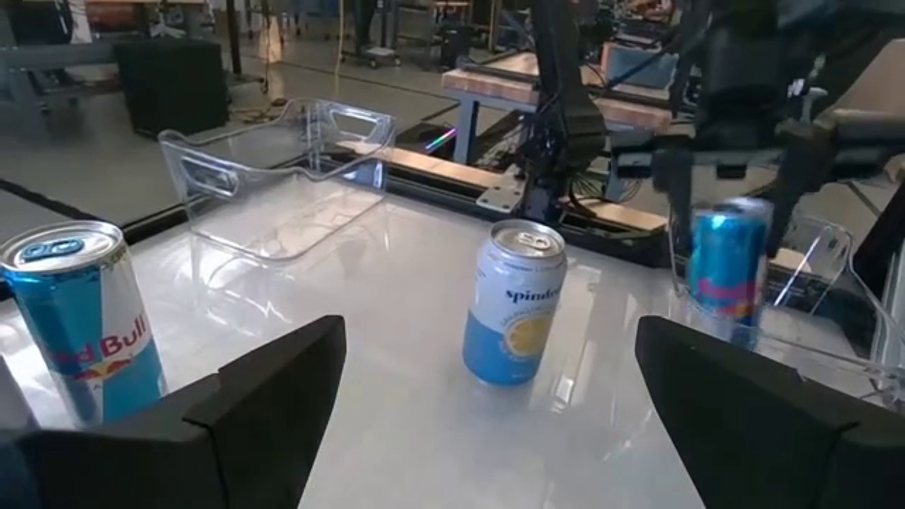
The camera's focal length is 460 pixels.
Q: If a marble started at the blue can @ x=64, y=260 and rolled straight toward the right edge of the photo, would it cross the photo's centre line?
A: Yes.
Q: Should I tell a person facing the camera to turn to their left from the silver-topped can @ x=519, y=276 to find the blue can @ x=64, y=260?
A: No.
